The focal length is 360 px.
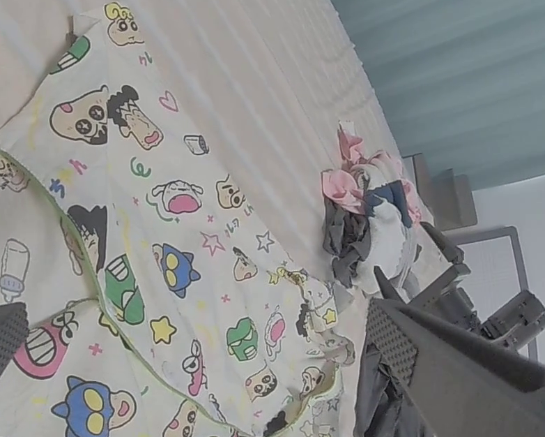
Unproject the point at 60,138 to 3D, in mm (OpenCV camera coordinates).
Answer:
(-132, -46, 197)

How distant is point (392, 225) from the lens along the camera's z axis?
66.8 cm

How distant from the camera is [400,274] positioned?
0.77 m

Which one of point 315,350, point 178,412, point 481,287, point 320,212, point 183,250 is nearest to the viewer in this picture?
point 178,412

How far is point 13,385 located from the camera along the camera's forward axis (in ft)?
0.57

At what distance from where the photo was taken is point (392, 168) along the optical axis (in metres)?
0.78

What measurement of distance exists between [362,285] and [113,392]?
1.848ft

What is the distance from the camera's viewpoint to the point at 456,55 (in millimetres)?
1423

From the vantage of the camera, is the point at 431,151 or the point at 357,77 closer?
the point at 357,77

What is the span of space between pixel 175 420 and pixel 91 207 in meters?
0.19

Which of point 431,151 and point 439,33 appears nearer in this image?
point 439,33

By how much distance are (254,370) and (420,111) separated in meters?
1.67

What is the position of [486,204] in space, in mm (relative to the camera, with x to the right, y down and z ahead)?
(1262, -31, 2057)

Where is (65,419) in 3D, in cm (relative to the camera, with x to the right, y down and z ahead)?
(-12.3, 13.5, 19.9)

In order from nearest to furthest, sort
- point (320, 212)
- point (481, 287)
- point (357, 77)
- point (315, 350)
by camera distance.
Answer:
1. point (315, 350)
2. point (320, 212)
3. point (357, 77)
4. point (481, 287)

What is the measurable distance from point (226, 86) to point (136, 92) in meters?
0.17

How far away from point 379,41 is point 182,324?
4.922 ft

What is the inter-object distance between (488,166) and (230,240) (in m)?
2.07

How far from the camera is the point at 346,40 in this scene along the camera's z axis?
1107mm

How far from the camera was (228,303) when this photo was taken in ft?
1.17

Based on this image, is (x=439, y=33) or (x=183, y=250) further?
(x=439, y=33)

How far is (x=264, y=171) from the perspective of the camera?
0.48 m

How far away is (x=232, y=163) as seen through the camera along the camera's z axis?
0.42 m
